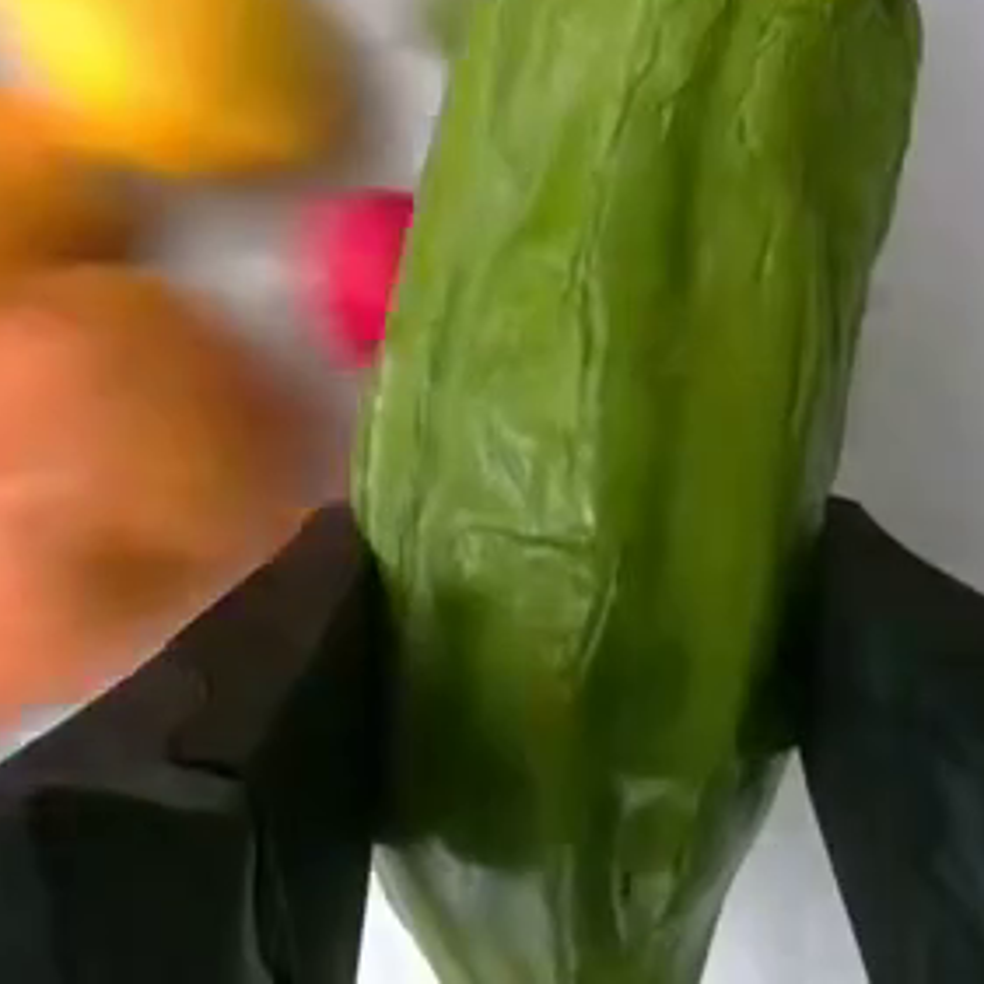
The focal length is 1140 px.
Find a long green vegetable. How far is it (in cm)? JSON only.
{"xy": [628, 355], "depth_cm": 7.7}
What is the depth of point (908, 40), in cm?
8.8
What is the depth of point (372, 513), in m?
0.09
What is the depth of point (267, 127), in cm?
18.9
